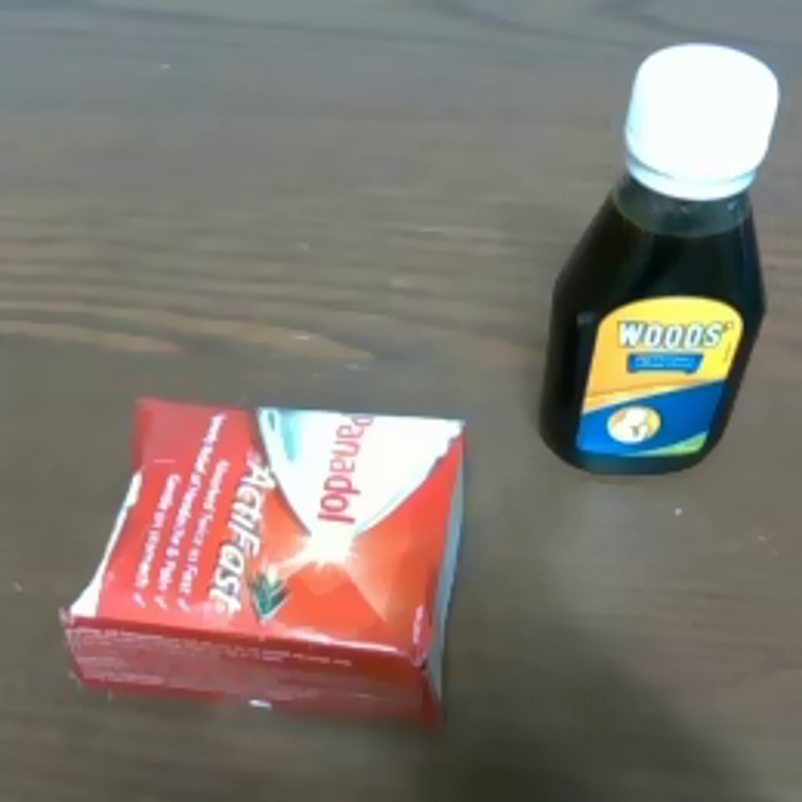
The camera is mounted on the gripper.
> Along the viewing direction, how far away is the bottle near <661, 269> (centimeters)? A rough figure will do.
Its depth is about 23 centimeters.
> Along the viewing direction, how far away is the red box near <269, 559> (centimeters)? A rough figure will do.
Its depth is about 22 centimeters.
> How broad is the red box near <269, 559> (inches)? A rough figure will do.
Around 3 inches, I'd say.
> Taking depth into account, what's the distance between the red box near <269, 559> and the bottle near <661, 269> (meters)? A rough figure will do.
Around 0.11 meters.
